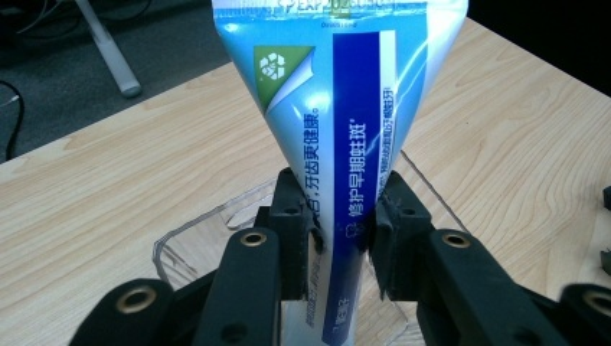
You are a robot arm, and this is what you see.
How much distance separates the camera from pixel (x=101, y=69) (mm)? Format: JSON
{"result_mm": 1208}
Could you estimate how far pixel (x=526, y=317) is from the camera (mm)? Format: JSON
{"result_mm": 51}
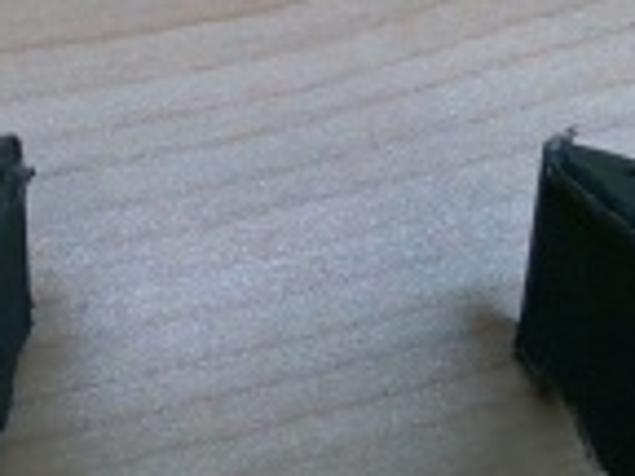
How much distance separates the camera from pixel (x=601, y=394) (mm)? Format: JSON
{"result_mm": 86}
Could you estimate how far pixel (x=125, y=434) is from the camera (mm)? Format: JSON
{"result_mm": 103}
